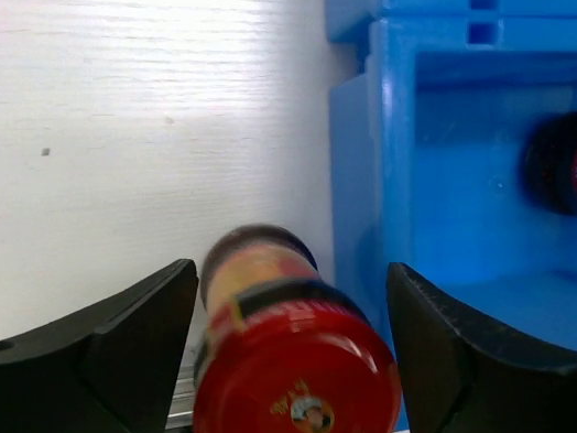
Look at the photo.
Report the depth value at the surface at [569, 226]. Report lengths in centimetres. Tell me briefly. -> In this image, the depth of the surface at [569, 226] is roughly 29.1 cm.
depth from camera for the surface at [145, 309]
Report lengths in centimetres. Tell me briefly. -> The estimated depth of the surface at [145, 309] from the camera is 9.9 cm.
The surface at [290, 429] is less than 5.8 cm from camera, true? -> no
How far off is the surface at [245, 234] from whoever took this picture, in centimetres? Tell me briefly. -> Measured from the camera, the surface at [245, 234] is 24.8 cm away.
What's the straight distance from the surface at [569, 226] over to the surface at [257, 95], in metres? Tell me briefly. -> The real-world distance between the surface at [569, 226] and the surface at [257, 95] is approximately 0.231 m.
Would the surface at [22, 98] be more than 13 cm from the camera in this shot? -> yes
